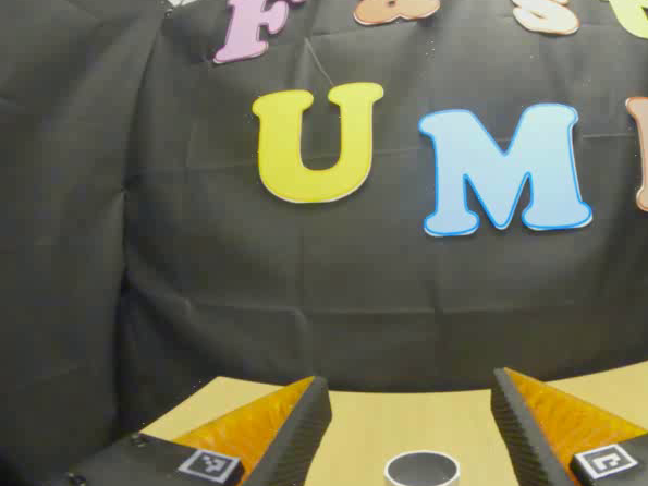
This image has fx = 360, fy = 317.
What's the z-distance of pixel 230,421 from the camera? Use centimetres. Around 10.4 centimeters
Along the optical axis, what's the offset from pixel 565,191 to pixel 186,314? Use centimetres. Around 25.5 centimeters
Estimate depth: pixel 634,355. Use centimetres. Around 51.7 centimeters
